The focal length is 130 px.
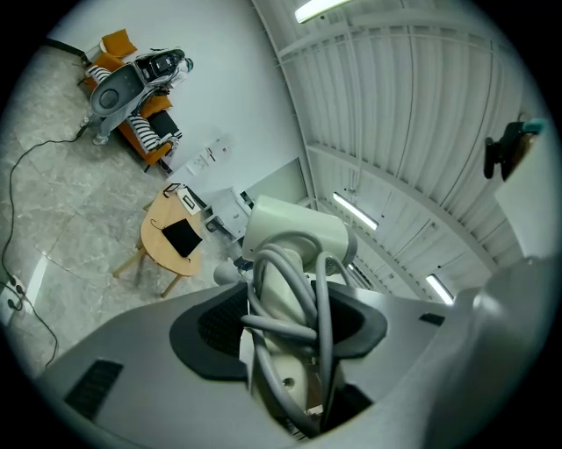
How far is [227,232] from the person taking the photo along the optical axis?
313.6 cm

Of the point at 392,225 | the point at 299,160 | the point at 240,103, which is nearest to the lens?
the point at 240,103

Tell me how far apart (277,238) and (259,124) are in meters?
2.69

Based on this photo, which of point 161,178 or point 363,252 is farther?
point 363,252

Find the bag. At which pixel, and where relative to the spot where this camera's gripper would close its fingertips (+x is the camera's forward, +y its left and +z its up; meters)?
[182,236], offset (0.729, 0.707, -0.064)

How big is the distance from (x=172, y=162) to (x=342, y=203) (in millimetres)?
3317

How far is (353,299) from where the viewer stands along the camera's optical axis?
6.5 cm

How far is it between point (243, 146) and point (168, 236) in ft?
7.07

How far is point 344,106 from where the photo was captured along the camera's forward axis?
1.46 metres

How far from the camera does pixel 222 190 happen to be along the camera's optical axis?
2611mm

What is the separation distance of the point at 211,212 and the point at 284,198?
6.691 ft

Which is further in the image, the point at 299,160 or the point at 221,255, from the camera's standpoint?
the point at 299,160

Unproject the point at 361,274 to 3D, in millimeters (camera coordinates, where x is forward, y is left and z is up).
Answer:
(4229, -3075, -2031)

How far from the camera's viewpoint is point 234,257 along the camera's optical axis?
264.2 centimetres

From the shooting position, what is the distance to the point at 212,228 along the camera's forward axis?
7.533 feet

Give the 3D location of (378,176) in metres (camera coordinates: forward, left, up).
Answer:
(1.556, -1.420, 0.617)

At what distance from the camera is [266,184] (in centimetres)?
323.2

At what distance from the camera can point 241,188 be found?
281.7cm
